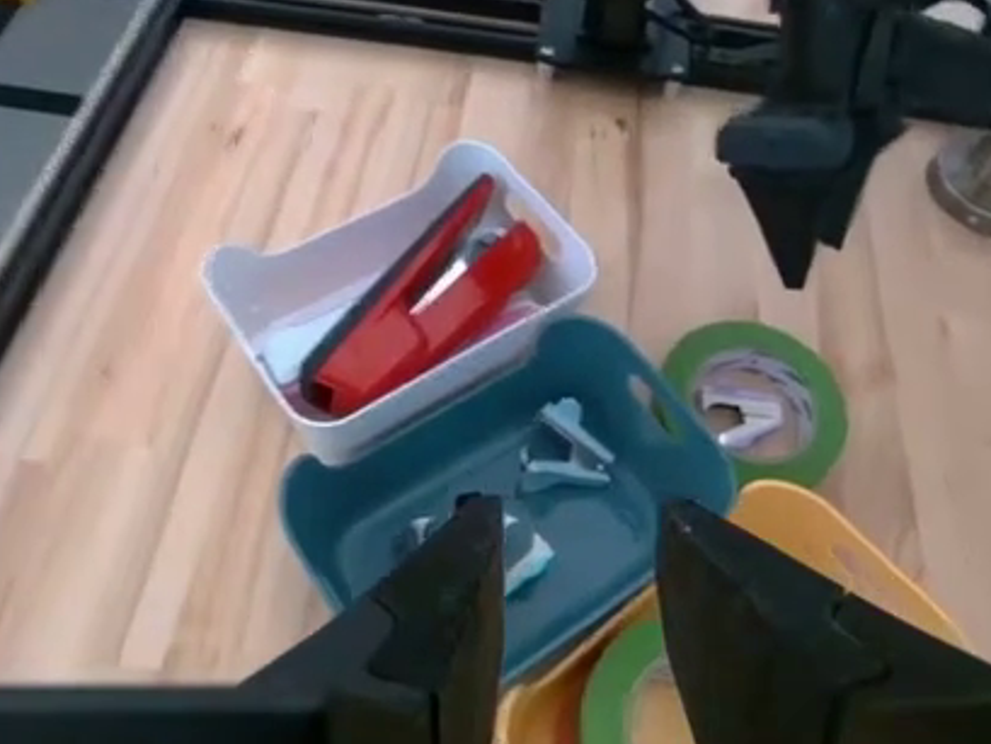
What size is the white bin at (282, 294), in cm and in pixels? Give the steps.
Actual size ≈ 20.0 cm
Edges: (257, 370), (542, 196)
Apparent size = √((542 − 257)² + (370 − 196)²) = 334 px
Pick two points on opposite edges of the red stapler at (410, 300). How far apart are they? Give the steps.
Actual size ≈ 5.9 cm
Edges: (383, 273), (458, 348)
Apparent size = √((458 − 383)² + (348 − 273)²) = 106 px
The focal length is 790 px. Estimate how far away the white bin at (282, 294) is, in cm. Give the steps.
Depth = focal length × actual size ÷ apparent size = 790 × 20.0 ÷ 334 = 47.3 cm
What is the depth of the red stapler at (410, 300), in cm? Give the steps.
Depth = focal length × actual size ÷ apparent size = 790 × 5.9 ÷ 106 = 44.0 cm
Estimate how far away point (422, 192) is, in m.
0.507
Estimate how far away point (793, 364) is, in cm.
50.2
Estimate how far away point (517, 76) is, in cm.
66.0
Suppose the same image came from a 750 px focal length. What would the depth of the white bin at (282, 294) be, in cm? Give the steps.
Depth = focal length × actual size ÷ apparent size = 750 × 20.0 ÷ 334 = 44.9 cm
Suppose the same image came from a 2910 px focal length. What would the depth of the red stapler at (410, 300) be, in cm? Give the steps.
Depth = focal length × actual size ÷ apparent size = 2910 × 5.9 ÷ 106 = 162.0 cm
